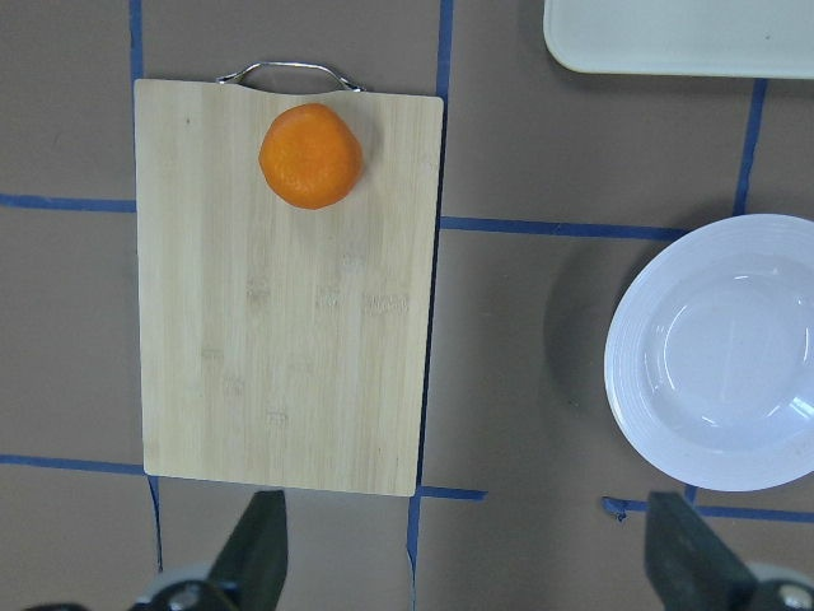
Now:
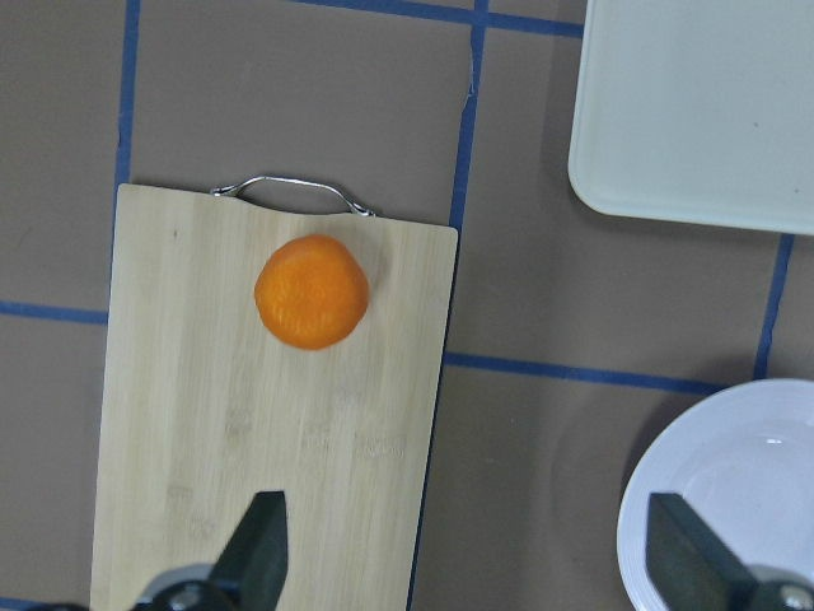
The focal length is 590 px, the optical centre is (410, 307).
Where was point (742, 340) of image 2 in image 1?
[719, 188]
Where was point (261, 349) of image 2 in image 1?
[273, 221]
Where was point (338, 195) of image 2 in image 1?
[331, 74]
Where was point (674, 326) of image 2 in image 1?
[653, 177]
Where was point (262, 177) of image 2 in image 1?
[261, 63]
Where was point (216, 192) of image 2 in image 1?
[221, 80]
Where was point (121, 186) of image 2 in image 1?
[137, 81]
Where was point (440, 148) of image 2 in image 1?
[422, 21]
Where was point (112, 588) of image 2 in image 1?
[162, 444]
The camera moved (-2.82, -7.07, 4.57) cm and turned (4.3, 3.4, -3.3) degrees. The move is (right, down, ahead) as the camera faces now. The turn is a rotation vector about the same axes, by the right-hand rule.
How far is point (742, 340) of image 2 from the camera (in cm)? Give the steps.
Match in image 1: (719, 188)
Lens distortion: small
With the camera's turn undone = (719, 188) rotated by (-4.3, -3.4, 3.3) degrees = (677, 252)
Shift in y = 252 - 340 = -88 px
Pixels from centre = 252 - 307 = -55 px
Depth = (focal length × move down - pixels from centre × move ahead) / shift = (590 × (-7.07) - (-55) × 4.57) / (-88) = (-4171.3 - (-251.35)) / (-88) = -3919.95 / (-88) = 44.5 cm
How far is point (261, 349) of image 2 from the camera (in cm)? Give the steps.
Match in image 1: (273, 221)
Lens distortion: small
With the camera's turn undone = (273, 221) rotated by (-4.3, -3.4, 3.3) degrees = (241, 256)
Shift in y = 256 - 349 = -93 px
Pixels from centre = 256 - 307 = -51 px
Depth = (focal length × move down - pixels from centre × move ahead) / shift = (590 × (-7.07) - (-51) × 4.57) / (-93) = (-4171.3 - (-233.07)) / (-93) = -3938.23 / (-93) = 42.3 cm
